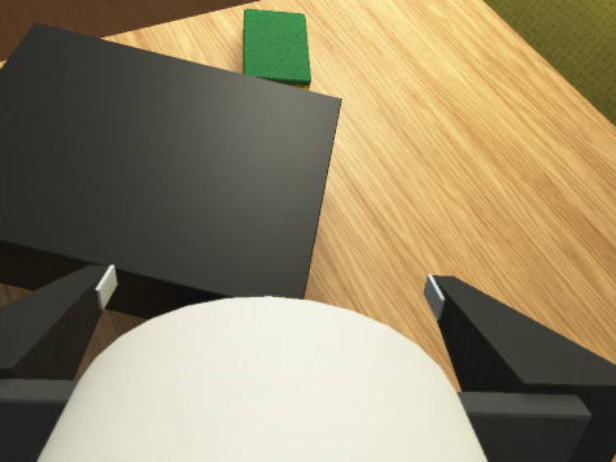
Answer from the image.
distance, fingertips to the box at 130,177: 134 mm
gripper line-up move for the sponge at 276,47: 1 mm to the right / 43 mm up
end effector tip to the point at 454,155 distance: 299 mm
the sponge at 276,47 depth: 385 mm
